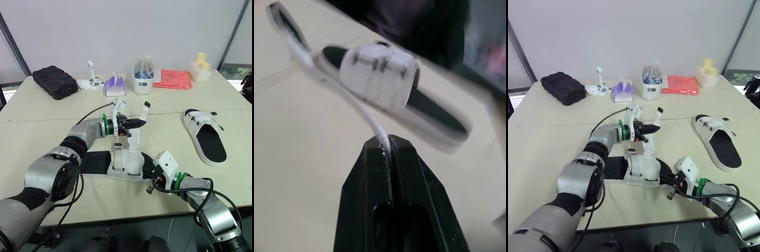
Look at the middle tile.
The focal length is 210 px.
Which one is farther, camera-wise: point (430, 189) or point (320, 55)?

Point (320, 55) is the farther one.

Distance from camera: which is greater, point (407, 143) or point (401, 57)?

Point (401, 57) is further.

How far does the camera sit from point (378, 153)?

It's about 7.2 centimeters away.

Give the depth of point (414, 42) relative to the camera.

It's 83.8 centimeters away.

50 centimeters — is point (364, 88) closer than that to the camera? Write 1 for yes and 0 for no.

1

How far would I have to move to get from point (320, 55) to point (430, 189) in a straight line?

~30.1 centimeters

